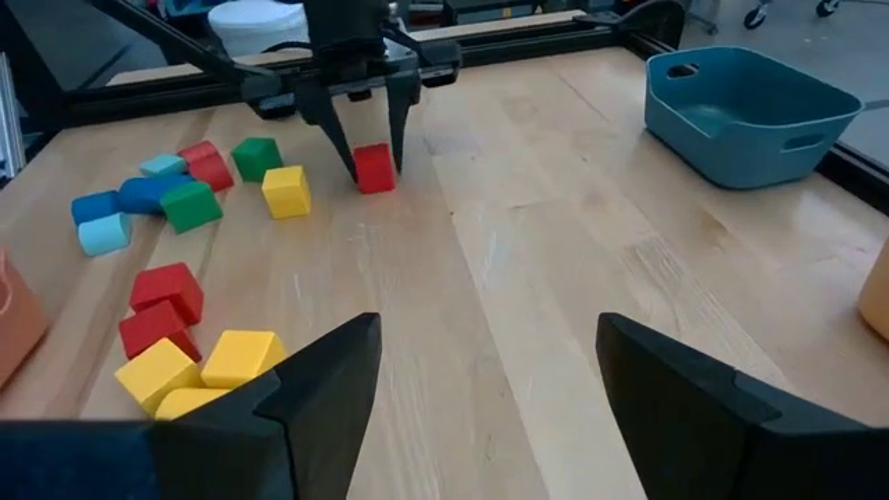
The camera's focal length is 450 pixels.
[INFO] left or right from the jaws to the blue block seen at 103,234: left
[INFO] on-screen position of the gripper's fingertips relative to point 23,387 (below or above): above
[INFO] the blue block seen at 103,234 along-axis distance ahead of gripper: 235 millimetres
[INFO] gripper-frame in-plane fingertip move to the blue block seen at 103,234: left by 280 millimetres and down by 55 millimetres
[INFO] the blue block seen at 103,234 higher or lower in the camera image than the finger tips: higher
